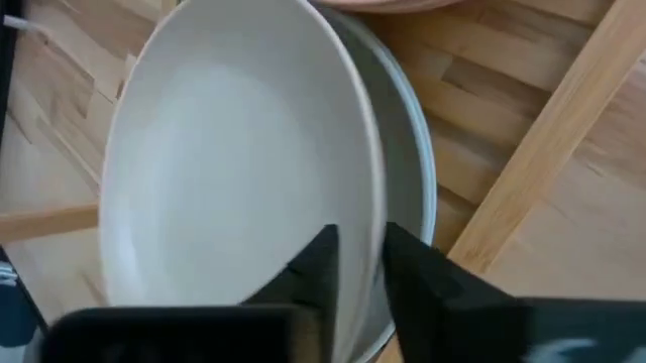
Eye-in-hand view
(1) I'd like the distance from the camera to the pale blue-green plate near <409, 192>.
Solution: 15.5 cm
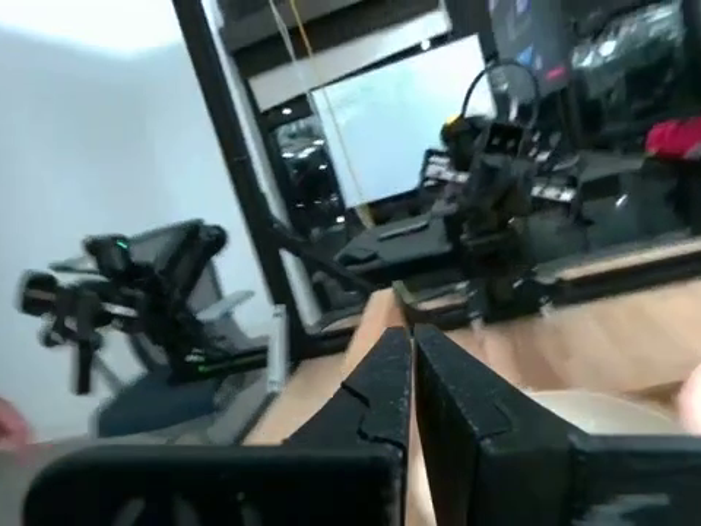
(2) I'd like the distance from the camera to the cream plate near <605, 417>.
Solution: 36.9 cm
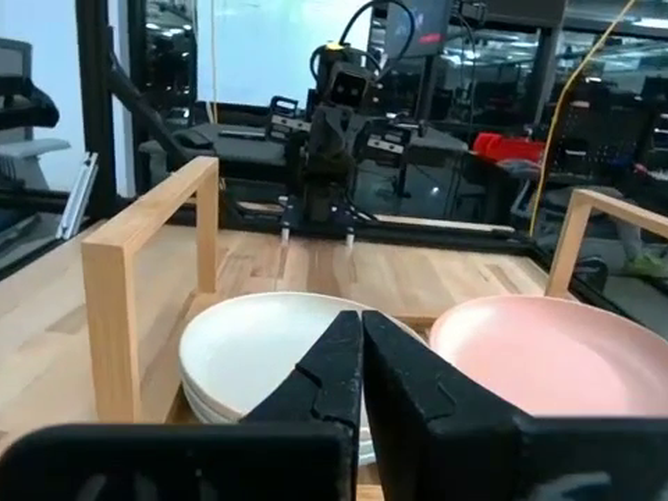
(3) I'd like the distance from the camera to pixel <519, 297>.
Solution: 44.3 cm
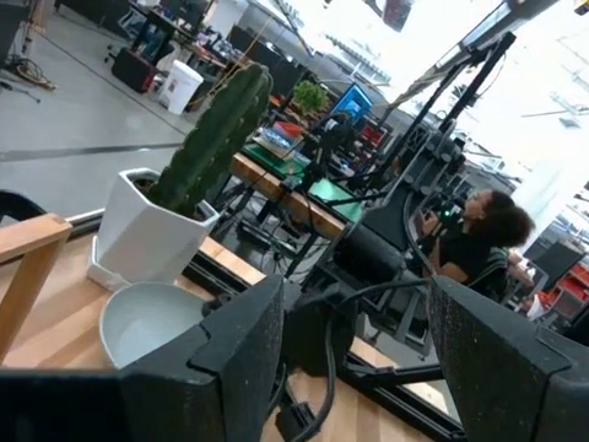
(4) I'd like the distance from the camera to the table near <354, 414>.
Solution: 60.8 cm
